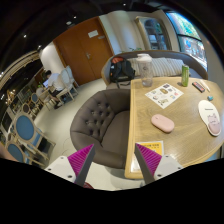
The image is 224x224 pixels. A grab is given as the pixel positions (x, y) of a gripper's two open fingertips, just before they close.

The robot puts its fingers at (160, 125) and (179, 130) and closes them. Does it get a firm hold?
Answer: No

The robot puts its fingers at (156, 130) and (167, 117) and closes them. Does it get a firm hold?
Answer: Yes

